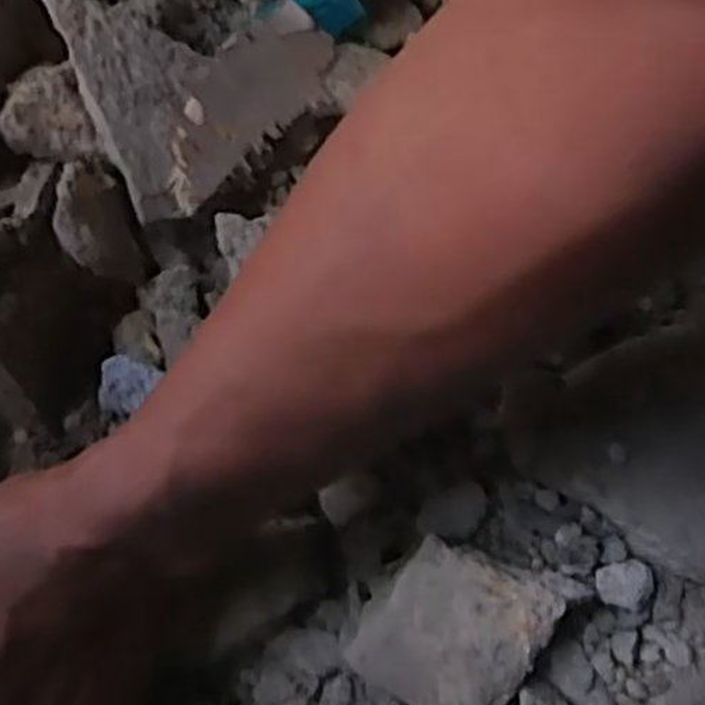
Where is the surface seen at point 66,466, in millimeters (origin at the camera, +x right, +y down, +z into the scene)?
(-82, 32, 303)

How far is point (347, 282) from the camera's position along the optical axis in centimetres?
22.3

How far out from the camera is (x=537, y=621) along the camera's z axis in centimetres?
30.3

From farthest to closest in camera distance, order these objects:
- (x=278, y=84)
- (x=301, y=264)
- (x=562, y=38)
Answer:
(x=278, y=84) > (x=301, y=264) > (x=562, y=38)

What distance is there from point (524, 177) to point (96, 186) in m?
0.24

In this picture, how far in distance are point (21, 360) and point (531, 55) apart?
26.3 cm

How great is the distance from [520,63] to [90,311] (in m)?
0.25

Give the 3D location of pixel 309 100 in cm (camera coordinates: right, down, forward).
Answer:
(-1.6, -9.8, 36.7)

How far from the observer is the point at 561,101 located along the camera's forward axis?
0.18m

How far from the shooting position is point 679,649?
1.035ft

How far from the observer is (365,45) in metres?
0.38

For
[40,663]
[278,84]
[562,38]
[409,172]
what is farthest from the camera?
[278,84]

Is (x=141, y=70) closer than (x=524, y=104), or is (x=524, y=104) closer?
(x=524, y=104)

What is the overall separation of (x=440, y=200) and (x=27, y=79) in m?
0.25

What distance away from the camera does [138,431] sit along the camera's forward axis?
280 millimetres

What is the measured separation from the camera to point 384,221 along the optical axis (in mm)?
214

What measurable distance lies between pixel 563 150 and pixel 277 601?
0.739 feet

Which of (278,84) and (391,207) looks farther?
(278,84)

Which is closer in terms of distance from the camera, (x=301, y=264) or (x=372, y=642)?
(x=301, y=264)

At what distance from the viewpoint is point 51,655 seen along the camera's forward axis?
0.32m

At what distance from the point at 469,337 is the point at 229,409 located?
0.08 m

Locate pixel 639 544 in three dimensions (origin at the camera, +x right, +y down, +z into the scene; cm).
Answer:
(9.5, 6.3, 31.2)

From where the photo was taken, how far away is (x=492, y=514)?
33.3 centimetres
